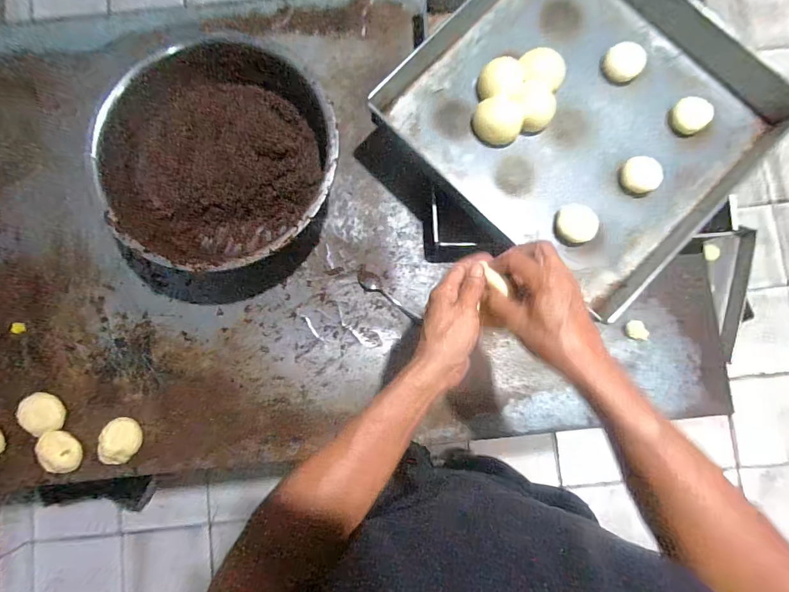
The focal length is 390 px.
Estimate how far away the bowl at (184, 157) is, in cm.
59.8
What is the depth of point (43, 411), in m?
0.566
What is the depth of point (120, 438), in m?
0.594
